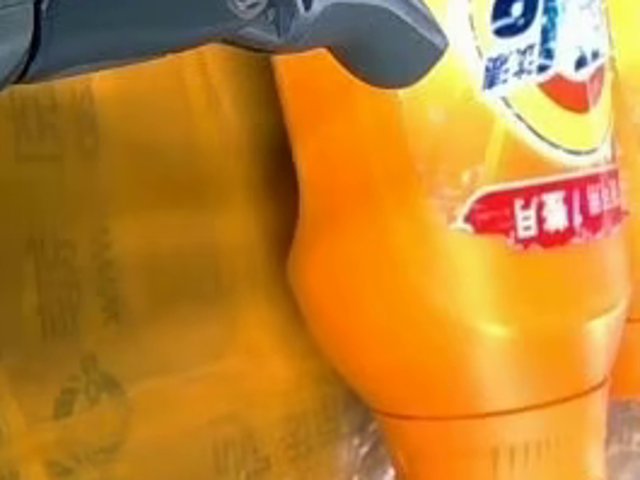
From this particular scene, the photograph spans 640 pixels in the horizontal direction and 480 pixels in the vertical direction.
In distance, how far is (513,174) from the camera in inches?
8.86

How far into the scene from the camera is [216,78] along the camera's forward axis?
0.256 m

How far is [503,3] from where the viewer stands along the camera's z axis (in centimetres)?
22.2

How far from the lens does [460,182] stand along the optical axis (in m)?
0.222
